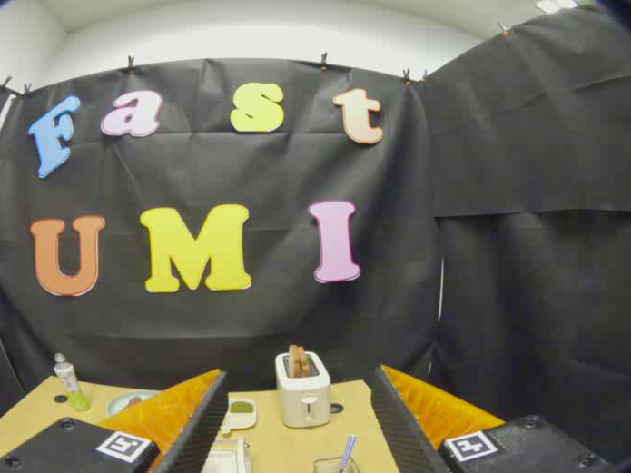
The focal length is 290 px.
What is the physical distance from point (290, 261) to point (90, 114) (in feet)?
3.329

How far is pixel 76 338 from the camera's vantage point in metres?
0.693

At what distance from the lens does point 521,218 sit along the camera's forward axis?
0.684m

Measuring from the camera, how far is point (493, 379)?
69.8 centimetres

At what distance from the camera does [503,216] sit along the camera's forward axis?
0.755m

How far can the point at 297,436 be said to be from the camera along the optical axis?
52.2 cm

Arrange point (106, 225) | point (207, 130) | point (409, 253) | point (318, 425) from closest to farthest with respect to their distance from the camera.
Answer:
point (318, 425) → point (106, 225) → point (207, 130) → point (409, 253)

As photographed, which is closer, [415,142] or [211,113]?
[211,113]

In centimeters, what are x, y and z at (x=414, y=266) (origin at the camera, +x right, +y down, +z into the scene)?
(36.0, 11.9, 101.7)

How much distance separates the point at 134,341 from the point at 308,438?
64.7 cm

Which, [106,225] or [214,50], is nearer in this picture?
[106,225]

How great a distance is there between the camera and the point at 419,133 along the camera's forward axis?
107.2cm

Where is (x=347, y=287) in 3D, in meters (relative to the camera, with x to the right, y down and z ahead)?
(0.107, 0.194, 0.966)

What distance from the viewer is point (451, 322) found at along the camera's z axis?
948 mm

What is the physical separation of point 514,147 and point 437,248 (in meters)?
0.529

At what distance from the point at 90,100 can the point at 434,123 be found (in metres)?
1.379

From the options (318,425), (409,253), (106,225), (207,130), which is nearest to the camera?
(318,425)

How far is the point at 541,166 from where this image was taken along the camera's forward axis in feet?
1.957

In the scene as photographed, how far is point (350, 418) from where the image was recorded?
1.948 ft

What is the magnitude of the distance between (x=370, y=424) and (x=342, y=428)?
2.79 inches

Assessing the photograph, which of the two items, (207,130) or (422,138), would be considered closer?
(207,130)

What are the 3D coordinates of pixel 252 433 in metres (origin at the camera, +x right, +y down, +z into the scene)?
(-0.143, 0.526, 0.523)

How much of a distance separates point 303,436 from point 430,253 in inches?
32.40
